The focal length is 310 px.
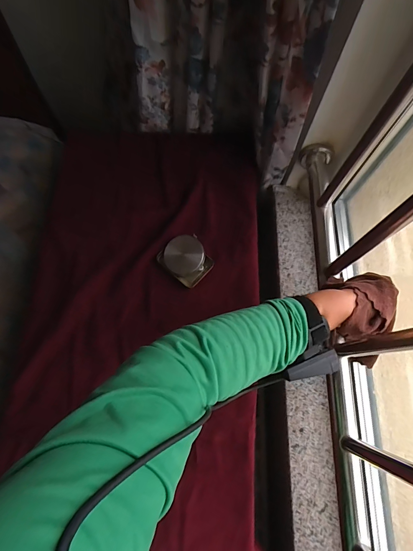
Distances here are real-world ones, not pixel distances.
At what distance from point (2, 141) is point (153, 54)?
0.682m

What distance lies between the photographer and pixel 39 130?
3.358 feet

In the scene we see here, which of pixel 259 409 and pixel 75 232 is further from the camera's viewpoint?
pixel 259 409

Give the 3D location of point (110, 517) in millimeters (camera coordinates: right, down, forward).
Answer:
(-53, 134, 172)

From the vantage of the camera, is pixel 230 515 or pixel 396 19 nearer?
pixel 396 19

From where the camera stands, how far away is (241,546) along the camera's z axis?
0.476 metres

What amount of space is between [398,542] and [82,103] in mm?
1462

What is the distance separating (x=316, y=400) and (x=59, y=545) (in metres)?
0.519

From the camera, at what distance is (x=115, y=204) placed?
26.02 inches

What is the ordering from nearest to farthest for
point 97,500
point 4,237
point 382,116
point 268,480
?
1. point 97,500
2. point 382,116
3. point 268,480
4. point 4,237

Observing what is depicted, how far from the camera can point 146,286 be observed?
591mm

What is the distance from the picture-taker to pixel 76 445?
198 millimetres

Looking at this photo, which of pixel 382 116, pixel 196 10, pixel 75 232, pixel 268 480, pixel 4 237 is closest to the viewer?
pixel 382 116

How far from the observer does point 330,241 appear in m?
0.543

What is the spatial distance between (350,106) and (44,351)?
0.669m

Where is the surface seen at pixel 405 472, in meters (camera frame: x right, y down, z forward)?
(0.266, 0.263, 0.417)

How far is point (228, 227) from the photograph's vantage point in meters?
0.614

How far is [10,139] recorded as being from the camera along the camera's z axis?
0.998 metres

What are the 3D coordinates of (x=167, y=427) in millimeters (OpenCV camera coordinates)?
(-29, 111, 228)

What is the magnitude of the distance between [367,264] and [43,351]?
66.8 cm

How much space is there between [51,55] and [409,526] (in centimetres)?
144.9

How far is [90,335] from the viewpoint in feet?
1.864

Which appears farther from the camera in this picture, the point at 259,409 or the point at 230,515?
the point at 259,409
